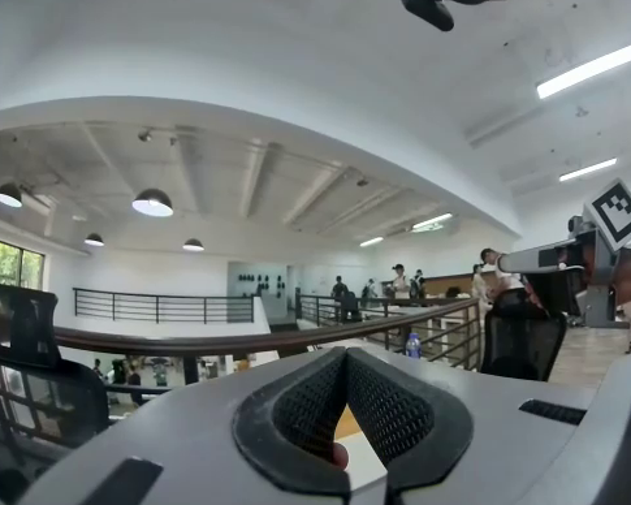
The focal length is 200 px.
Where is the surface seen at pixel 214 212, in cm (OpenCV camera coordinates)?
(-318.7, -122.4, 584.9)

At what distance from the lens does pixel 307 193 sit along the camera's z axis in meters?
5.02

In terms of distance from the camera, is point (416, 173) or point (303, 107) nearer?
point (303, 107)

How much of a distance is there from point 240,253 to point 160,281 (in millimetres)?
2564

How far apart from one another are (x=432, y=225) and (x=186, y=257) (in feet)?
23.85

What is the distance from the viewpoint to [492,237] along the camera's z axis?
3937 millimetres

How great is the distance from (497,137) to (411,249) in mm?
4079

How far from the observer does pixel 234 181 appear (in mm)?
4468

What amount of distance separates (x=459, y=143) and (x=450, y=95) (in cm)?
73.8

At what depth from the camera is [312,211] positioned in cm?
581.1

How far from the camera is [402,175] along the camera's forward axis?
1.58 meters

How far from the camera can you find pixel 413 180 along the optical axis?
1.65 meters

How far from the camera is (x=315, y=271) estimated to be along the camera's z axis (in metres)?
6.63

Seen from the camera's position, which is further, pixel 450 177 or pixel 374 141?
pixel 450 177

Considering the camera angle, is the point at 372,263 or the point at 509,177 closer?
the point at 509,177

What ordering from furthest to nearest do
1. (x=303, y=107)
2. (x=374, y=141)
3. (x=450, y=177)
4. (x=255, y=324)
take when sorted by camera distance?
(x=255, y=324), (x=450, y=177), (x=374, y=141), (x=303, y=107)

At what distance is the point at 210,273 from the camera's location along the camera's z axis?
5766 mm

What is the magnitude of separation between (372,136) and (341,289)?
424.1 centimetres

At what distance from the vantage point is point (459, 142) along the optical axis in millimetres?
2292

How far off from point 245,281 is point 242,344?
5.68 metres

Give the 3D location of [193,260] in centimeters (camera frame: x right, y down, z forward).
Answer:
(-372.8, 25.8, 560.5)

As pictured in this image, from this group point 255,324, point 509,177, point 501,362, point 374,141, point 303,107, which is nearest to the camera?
point 501,362

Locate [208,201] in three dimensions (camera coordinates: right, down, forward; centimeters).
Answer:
(-303.1, -143.1, 521.4)
